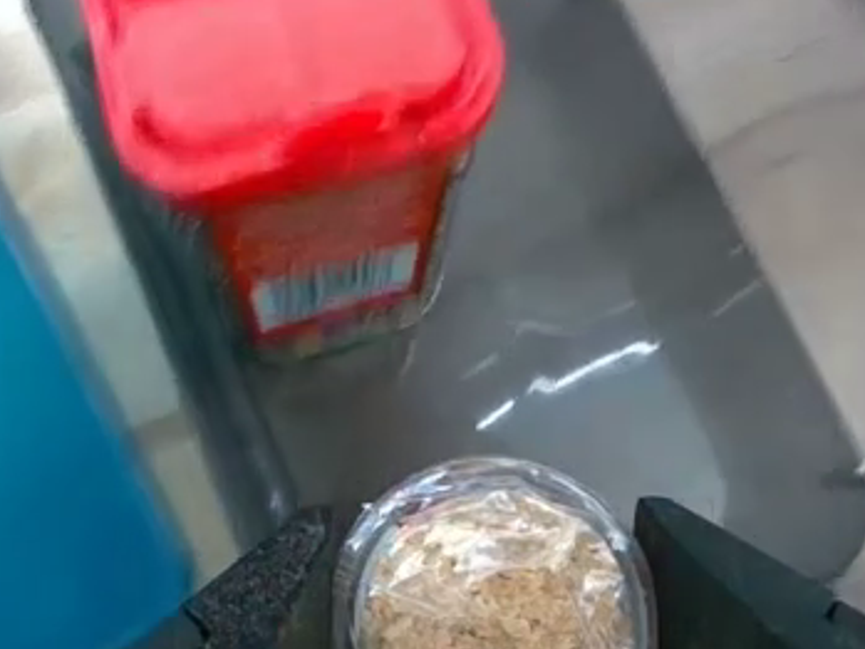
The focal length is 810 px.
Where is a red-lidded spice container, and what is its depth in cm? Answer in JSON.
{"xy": [301, 63], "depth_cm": 9.3}
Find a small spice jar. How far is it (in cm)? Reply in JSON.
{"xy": [491, 575], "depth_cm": 8.4}
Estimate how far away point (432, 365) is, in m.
0.175
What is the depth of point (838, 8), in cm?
20.3
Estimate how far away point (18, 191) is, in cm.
17.7
